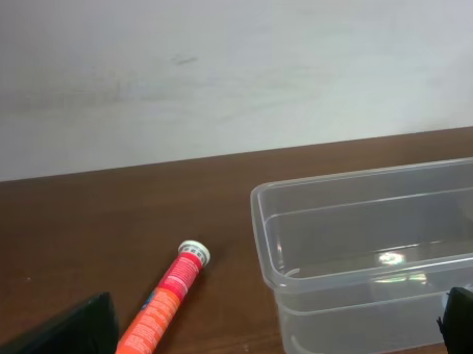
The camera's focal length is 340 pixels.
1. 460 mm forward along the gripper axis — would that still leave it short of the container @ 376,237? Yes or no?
No
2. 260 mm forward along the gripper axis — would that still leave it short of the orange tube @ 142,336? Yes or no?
No
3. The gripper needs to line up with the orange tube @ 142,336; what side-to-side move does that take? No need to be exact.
Left by 11 cm
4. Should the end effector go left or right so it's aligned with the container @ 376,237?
Right
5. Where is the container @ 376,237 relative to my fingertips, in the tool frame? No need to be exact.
Right by 10 cm, down by 13 cm, forward by 23 cm
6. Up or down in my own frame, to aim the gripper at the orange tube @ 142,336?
Down
